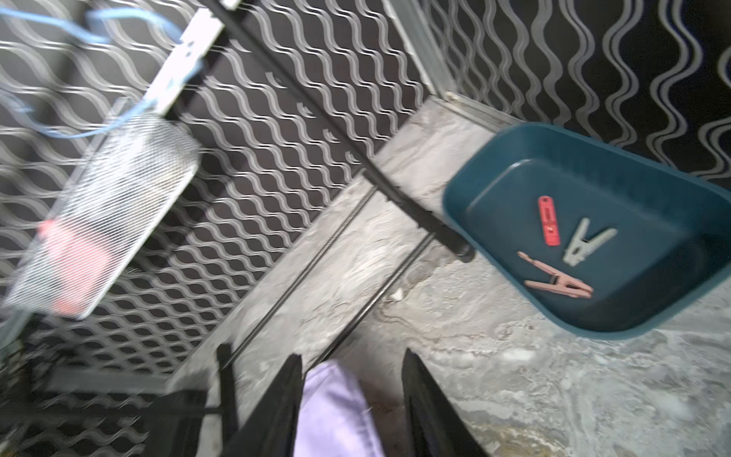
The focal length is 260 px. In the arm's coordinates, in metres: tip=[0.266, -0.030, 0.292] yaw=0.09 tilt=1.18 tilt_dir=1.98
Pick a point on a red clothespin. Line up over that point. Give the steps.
Red clothespin: at (546, 208)
Going straight down, the gripper lands at: (515, 402)
Gap right in the image: about 0.102 m
Gap up in the image: about 0.197 m
Image right, in the arm's axes = (cos(yaw), sin(yaw)) = (cos(0.09), sin(0.09)) = (0.996, 0.090)
Image up, in the arm's axes = (-sin(yaw), cos(yaw)) = (-0.090, 0.996)
Move = gap right * image right + gap up * image up = 0.102 * (0.996, 0.090) + 0.197 * (-0.090, 0.996) = (0.084, 0.205) m
Target = tip + move = (0.266, -0.030) + (0.084, 0.205) = (0.350, 0.175) m
Length of the move = sqrt(0.084^2 + 0.205^2) = 0.222 m
Lined up already (within 0.02 m)? 0.222 >= 0.02, so no
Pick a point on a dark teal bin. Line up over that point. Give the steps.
Dark teal bin: at (643, 281)
Going straight down, the gripper lands at: (515, 402)
Gap right in the image: about 0.147 m
Gap up in the image: about 0.092 m
Image right, in the arm's axes = (cos(yaw), sin(yaw)) = (cos(0.09), sin(0.09)) = (0.996, 0.090)
Image up, in the arm's axes = (-sin(yaw), cos(yaw)) = (-0.090, 0.996)
Move = gap right * image right + gap up * image up = 0.147 * (0.996, 0.090) + 0.092 * (-0.090, 0.996) = (0.138, 0.105) m
Target = tip + move = (0.266, -0.030) + (0.138, 0.105) = (0.404, 0.075) m
Length of the move = sqrt(0.138^2 + 0.105^2) = 0.173 m
Lined up already (within 0.02 m)? 0.173 >= 0.02, so no
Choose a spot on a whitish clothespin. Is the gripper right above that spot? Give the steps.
Whitish clothespin: at (580, 248)
Going straight down, the gripper lands at: (515, 402)
Gap right in the image: about 0.114 m
Gap up in the image: about 0.138 m
Image right, in the arm's axes = (cos(yaw), sin(yaw)) = (cos(0.09), sin(0.09)) = (0.996, 0.090)
Image up, in the arm's axes = (-sin(yaw), cos(yaw)) = (-0.090, 0.996)
Move = gap right * image right + gap up * image up = 0.114 * (0.996, 0.090) + 0.138 * (-0.090, 0.996) = (0.101, 0.148) m
Target = tip + move = (0.266, -0.030) + (0.101, 0.148) = (0.367, 0.118) m
Length of the move = sqrt(0.101^2 + 0.148^2) = 0.179 m
Lined up (within 0.02 m)? 0.179 >= 0.02, so no
